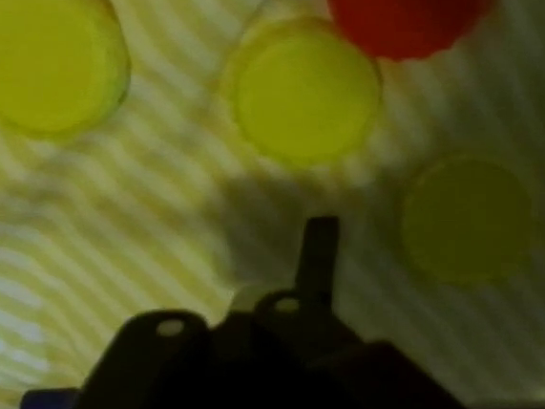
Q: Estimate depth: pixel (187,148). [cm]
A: Around 15.4 centimetres
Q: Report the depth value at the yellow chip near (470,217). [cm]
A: Around 15.3 centimetres
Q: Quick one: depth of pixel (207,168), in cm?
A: Around 15.7 centimetres
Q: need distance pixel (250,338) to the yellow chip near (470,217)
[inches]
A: Around 2.4 inches
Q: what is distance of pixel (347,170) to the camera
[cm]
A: Around 15.3 centimetres
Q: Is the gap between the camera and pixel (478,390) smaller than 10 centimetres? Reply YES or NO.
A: NO
